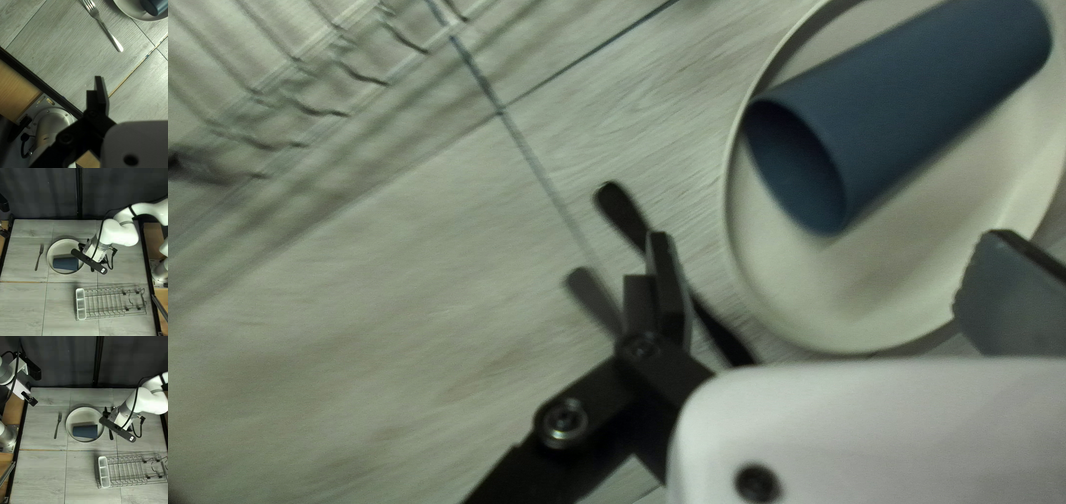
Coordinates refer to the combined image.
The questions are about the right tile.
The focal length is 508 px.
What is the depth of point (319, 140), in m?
0.281
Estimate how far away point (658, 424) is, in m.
0.110
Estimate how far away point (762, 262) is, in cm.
35.7
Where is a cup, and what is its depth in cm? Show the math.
Position in the image: (897, 102)
Edges: (859, 45), (941, 145)
Span in the image = sqrt((941 - 859)^2 + (145 - 45)^2) = 129 px
Actual span: about 7.7 cm
Distance from the camera = focal length * actual span / span in the image = 508 * 7.7 / 129 = 30.3 cm
